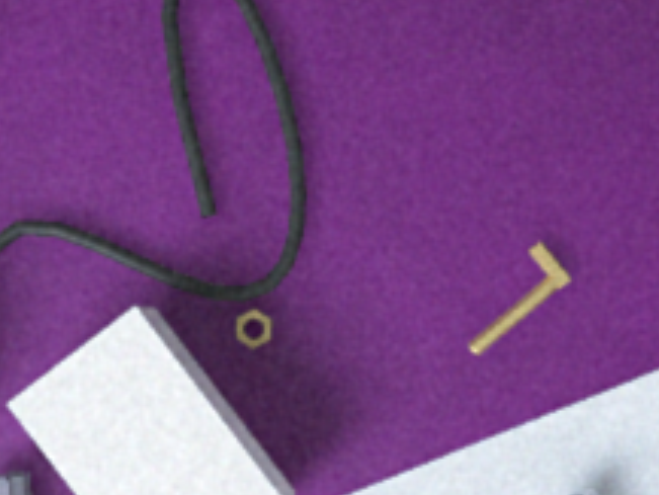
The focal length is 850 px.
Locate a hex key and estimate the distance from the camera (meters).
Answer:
(526, 302), 0.247 meters

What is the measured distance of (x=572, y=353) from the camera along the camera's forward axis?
0.820ft

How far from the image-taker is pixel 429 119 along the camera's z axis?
25.5cm

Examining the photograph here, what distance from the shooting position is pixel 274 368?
9.74 inches

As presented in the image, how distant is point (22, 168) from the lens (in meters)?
0.251

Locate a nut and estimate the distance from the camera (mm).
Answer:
(244, 320), 243 mm

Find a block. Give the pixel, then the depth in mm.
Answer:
(156,454), 216 mm

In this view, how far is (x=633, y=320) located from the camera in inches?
9.90

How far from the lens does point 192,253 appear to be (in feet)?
0.819

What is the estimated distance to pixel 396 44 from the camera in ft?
0.843

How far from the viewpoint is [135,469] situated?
0.215 metres
